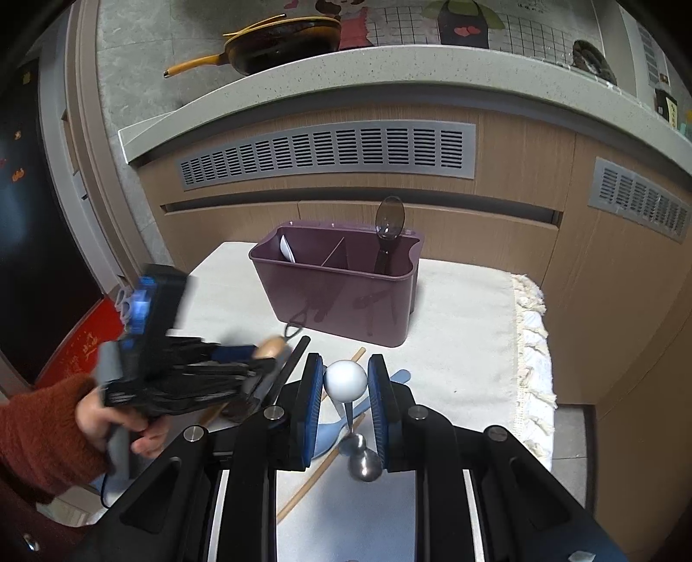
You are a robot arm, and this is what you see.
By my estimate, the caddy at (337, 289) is 0.271m from the camera.
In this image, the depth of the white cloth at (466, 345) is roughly 0.286m.
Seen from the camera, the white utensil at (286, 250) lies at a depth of 0.336m.
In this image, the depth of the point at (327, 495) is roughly 0.184m.
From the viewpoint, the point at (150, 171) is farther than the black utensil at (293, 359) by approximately 0.199m.
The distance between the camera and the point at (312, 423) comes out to 0.081m.
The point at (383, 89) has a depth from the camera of 0.279m.
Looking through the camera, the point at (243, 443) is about 0.063m away.
